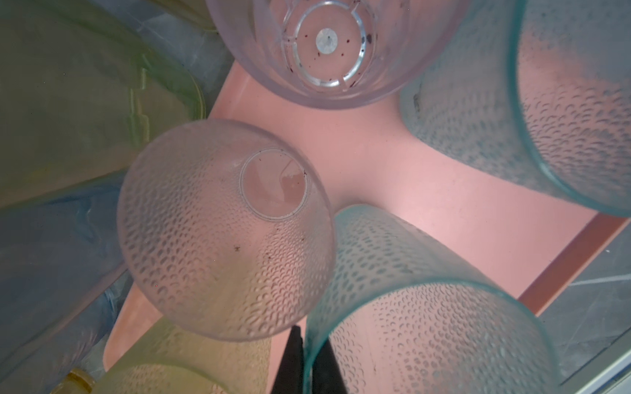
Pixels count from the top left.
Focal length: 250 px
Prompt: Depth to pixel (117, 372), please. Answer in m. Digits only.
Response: 0.099

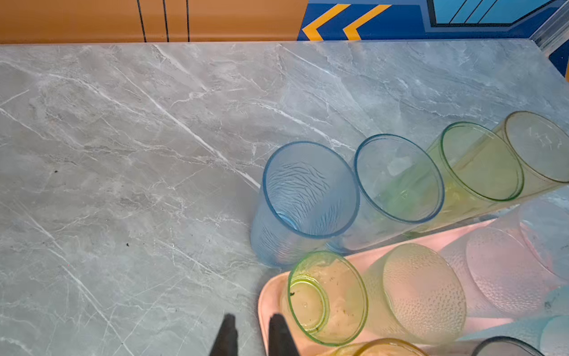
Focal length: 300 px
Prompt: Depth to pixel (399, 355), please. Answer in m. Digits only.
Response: 0.219

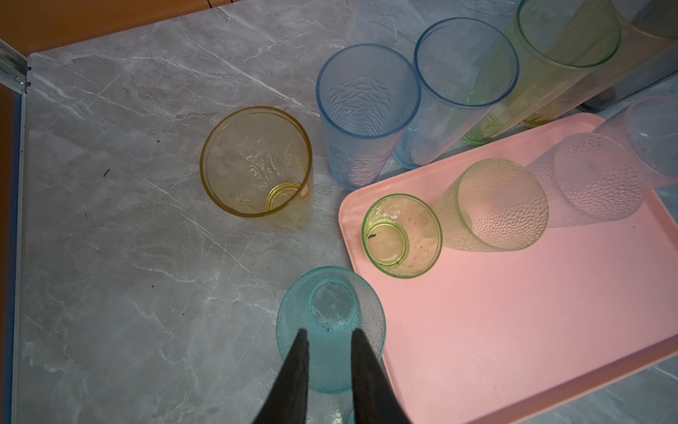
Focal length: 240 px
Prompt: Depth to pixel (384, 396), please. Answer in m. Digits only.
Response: 0.063

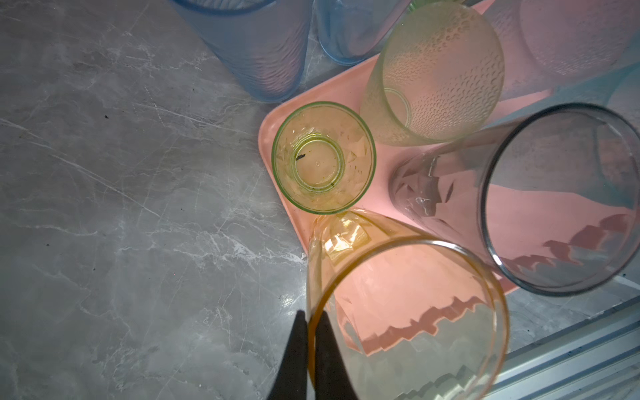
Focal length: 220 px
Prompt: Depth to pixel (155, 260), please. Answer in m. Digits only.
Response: 0.238

